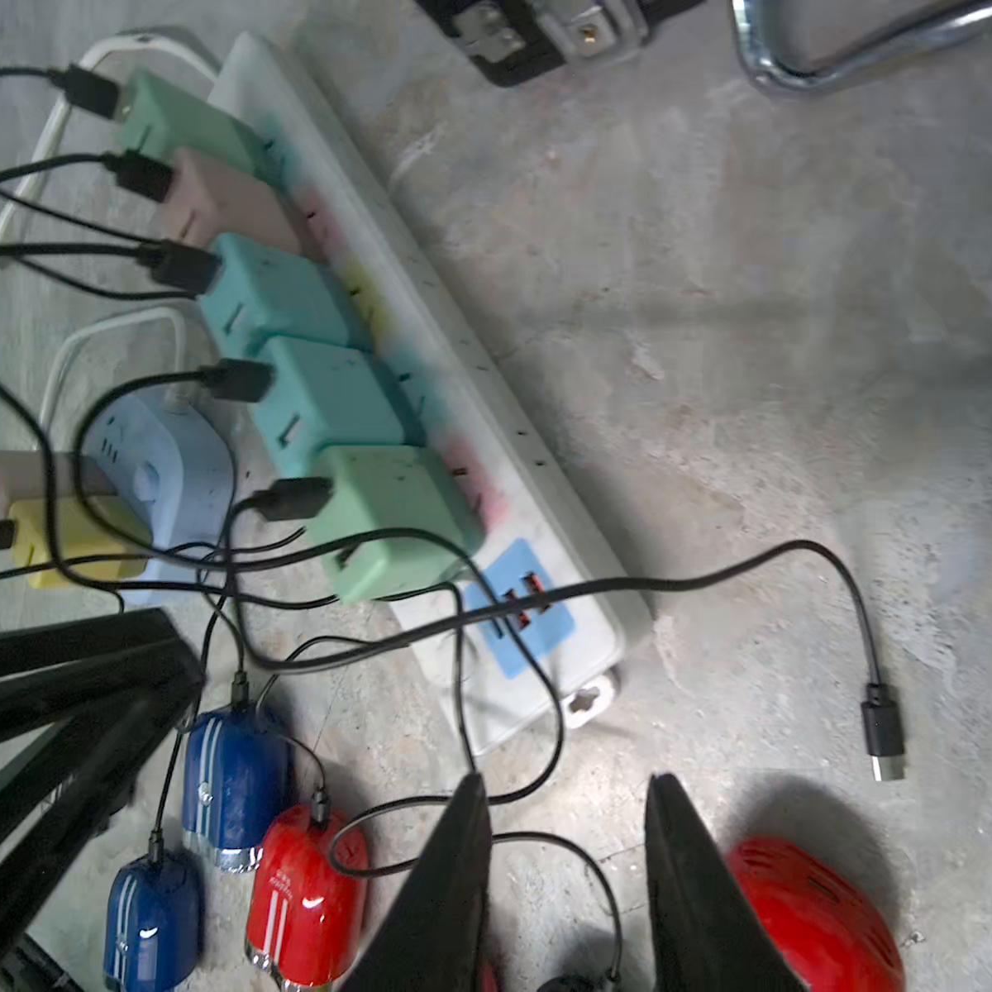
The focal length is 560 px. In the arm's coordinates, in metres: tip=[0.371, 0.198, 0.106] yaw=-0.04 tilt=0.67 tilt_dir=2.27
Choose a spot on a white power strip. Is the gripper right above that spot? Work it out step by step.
White power strip: pixel (523, 412)
Where the gripper would land: (708, 656)
Error right in the image ≈ -0.071 m
Error up in the image ≈ 0.080 m
Image right, in the arm's axes = (cos(yaw), sin(yaw)) = (cos(-0.04), sin(-0.04)) = (0.999, -0.040)
Image up, in the arm's axes = (-sin(yaw), cos(yaw)) = (0.040, 0.999)
Move = error right × image right + error up × image up = -0.071 × (0.999, -0.040) + 0.080 × (0.040, 0.999) = (-0.068, 0.083) m
Target = tip + move = (0.371, 0.198) + (-0.068, 0.083) = (0.303, 0.281) m
Length of the move = √((-0.068)² + 0.083²) = 0.107 m
Lined up (within 0.02 m)? 0.107 ≥ 0.02, so no
